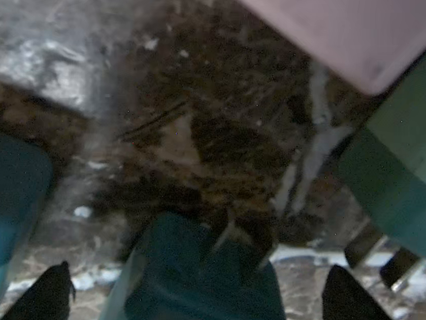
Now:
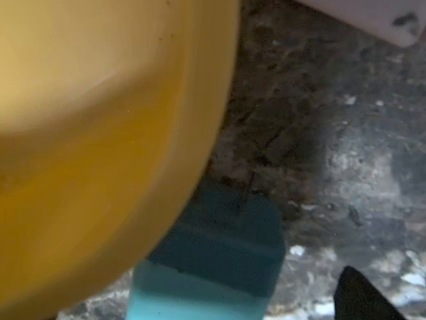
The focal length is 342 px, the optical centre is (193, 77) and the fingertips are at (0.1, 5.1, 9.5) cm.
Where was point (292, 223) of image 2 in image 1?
[77, 181]
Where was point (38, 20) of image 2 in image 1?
out of view
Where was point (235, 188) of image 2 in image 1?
[3, 133]
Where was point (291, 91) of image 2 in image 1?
[78, 19]
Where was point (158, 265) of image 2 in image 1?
out of view
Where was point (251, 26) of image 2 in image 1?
out of view
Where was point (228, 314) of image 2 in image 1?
out of view
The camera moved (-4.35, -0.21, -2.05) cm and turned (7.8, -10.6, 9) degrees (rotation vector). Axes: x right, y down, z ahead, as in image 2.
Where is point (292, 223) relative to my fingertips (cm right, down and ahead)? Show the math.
In image 1: (77, 181)
Lens distortion: small
Corrected for the turn = (77, 181) rotated by (-7.8, 10.6, -9) degrees = (161, 241)
Parallax in x = 161 - 292 = -131 px
Pixels from centre = 161 - 193 = -32 px
Depth = (focal length * move right - pixels from centre * move ahead) / parallax = (342 * (-4.35) - (-32) * (-2.05)) / (-131) = (-1487.7 - 65.6) / (-131) = -1553.3 / (-131) = 11.9 cm
Right of the camera ~ 3.5 cm
Down from the camera ~ 4.7 cm
From the fingertips = (right, down, depth) - fingertips = (3.5, 4.7, 11.9) - (0.1, 5.1, 9.5) = (3.4, -0.4, 2.4) cm
Between the fingers? no
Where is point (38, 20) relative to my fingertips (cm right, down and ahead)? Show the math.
In image 1: out of view, so can't triangulate
Depth by eye ~ 10.6 cm
Right of the camera = (x - centre x) * depth / focal length = (38 - 193) * 10.6 / 342 = -4.8 cm
Down from the camera = (y - centre y) * depth / focal length = (20 - 77) * 10.6 / 342 = -1.8 cm
From the fingertips = (right, down, depth) - fingertips = (-4.8, -1.8, 10.6) - (0.1, 5.1, 9.5) = (-4.9, -6.9, 1.1) cm
Between the fingers? no
